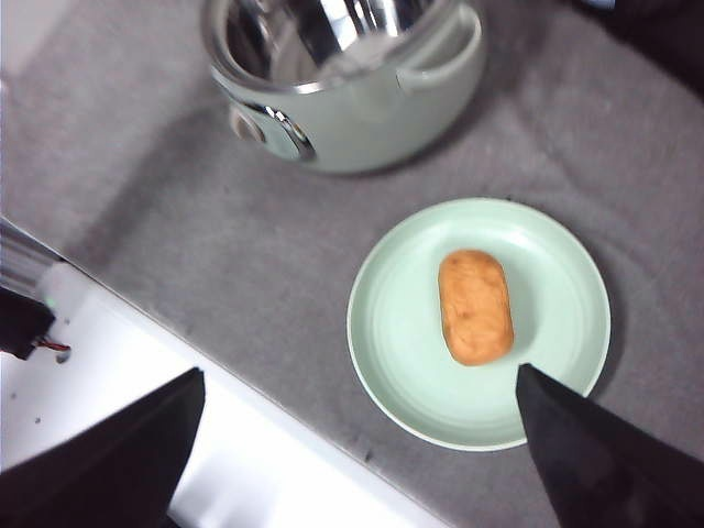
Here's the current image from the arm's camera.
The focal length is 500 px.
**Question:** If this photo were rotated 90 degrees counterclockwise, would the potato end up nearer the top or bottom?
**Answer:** Top

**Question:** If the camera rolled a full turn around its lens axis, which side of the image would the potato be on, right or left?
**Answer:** Right

